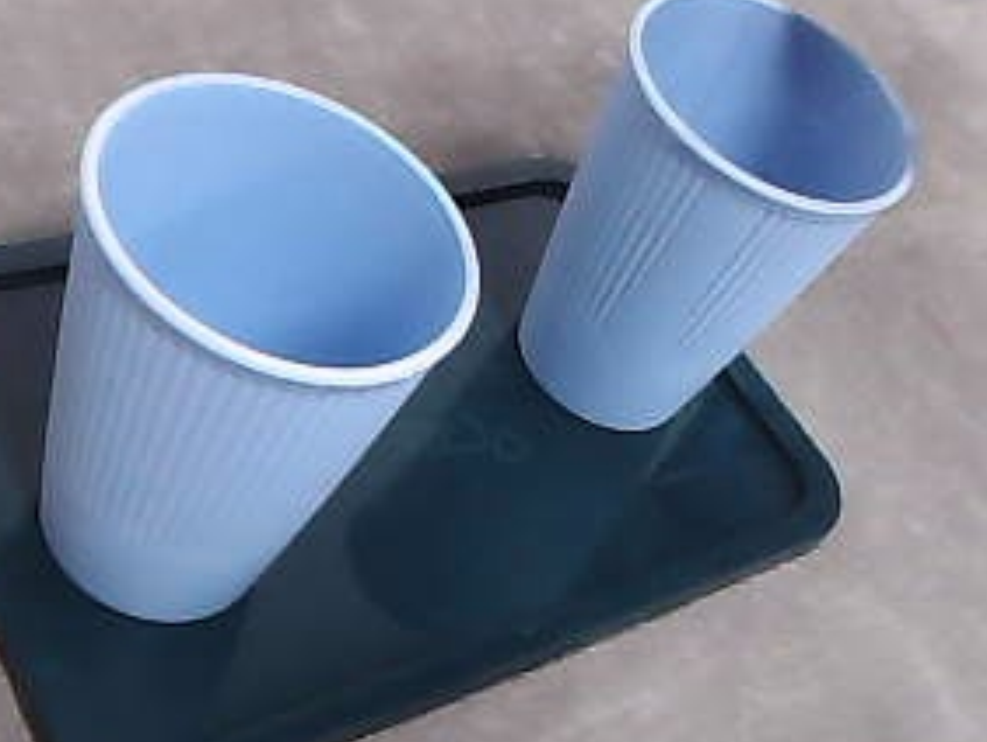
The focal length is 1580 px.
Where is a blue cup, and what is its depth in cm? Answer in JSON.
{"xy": [729, 82], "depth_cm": 44.6}
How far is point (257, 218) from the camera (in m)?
0.355
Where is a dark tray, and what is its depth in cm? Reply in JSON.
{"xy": [505, 530], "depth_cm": 43.7}
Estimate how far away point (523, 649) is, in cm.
41.1
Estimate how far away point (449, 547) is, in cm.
42.6
